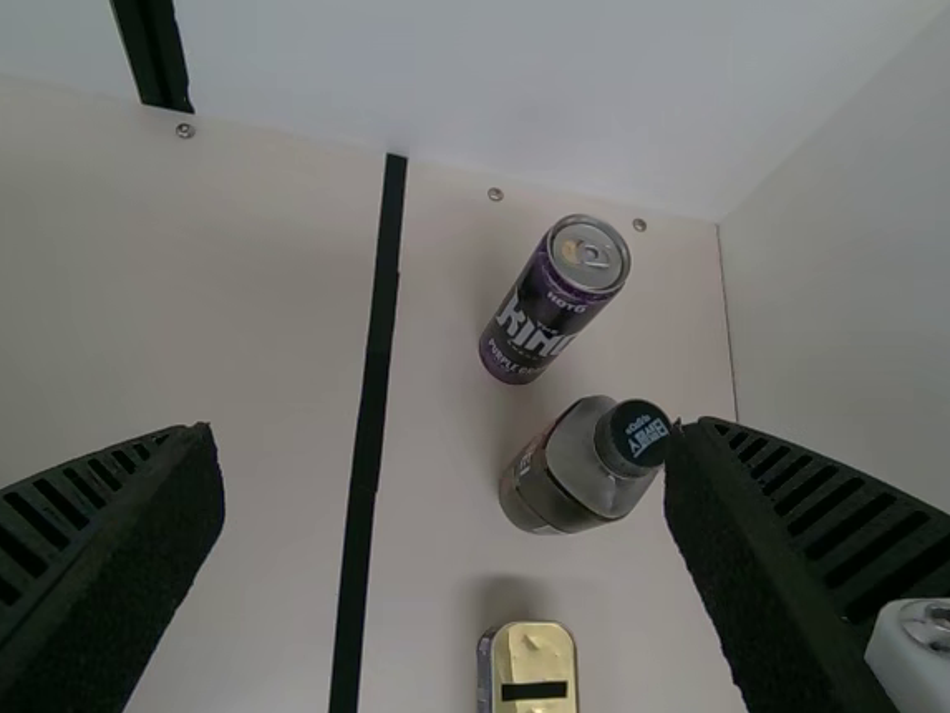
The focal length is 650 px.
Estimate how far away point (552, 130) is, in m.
0.531
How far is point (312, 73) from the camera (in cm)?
48.4
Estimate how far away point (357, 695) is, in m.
0.414
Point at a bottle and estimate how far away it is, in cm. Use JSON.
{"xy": [566, 481], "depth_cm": 37.3}
